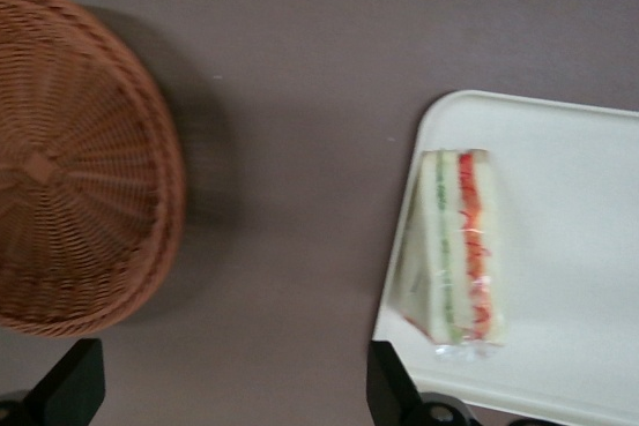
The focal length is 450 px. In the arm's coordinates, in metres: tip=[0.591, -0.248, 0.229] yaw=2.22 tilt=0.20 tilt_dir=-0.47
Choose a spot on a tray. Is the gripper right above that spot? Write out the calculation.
Tray: pixel (581, 253)
Where the gripper would land: (304, 196)
Gap right in the picture ≈ 0.221 m
Gap up in the picture ≈ -0.038 m
Picture right, in the arm's axes = (cos(yaw), sin(yaw)) = (cos(2.22), sin(2.22)) = (-0.605, 0.797)
Picture up, in the arm's axes = (-sin(yaw), cos(yaw)) = (-0.797, -0.605)
Move = gap right · picture right + gap up · picture up = 0.221 · (-0.605, 0.797) + (-0.038) · (-0.797, -0.605) = (-0.103, 0.199) m
Target = tip + move = (0.591, -0.248) + (-0.103, 0.199) = (0.488, -0.049) m
Length of the move = √((-0.103)² + 0.199²) = 0.224 m
Lined up (within 0.02 m)? 0.224 ≥ 0.02, so no
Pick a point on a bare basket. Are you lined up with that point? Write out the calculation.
Bare basket: pixel (27, 154)
Where the gripper would land: (304, 196)
Gap right in the picture ≈ -0.247 m
Gap up in the picture ≈ 0.034 m
Picture right, in the arm's axes = (cos(yaw), sin(yaw)) = (cos(2.22), sin(2.22)) = (-0.605, 0.797)
Picture up, in the arm's axes = (-sin(yaw), cos(yaw)) = (-0.797, -0.605)
Move = gap right · picture right + gap up · picture up = -0.247 · (-0.605, 0.797) + 0.034 · (-0.797, -0.605) = (0.122, -0.217) m
Target = tip + move = (0.591, -0.248) + (0.122, -0.217) = (0.713, -0.465) m
Length of the move = √(0.122² + (-0.217)²) = 0.249 m
Lined up (within 0.02 m)? 0.249 ≥ 0.02, so no
